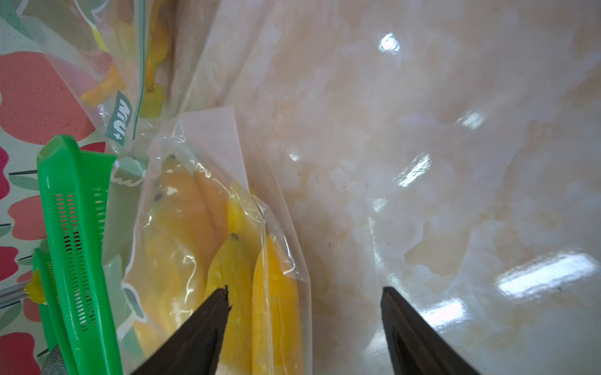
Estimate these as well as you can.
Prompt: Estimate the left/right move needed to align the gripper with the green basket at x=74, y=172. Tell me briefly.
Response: Looks like 10.1 inches to the left.

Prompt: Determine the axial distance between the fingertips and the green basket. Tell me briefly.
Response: 5.9 inches in the pointing direction.

